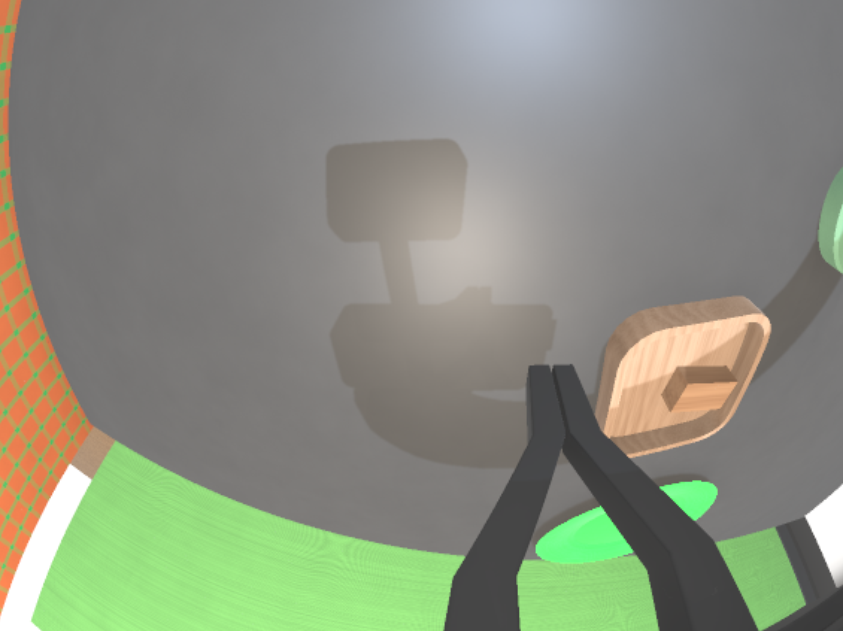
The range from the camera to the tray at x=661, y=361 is 22.8 cm.
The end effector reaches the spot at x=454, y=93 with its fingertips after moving 3.0 cm to the left, 7.5 cm up and 9.7 cm forward.
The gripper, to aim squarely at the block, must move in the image down.
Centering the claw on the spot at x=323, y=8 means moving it 9.0 cm to the left and 12.3 cm up.
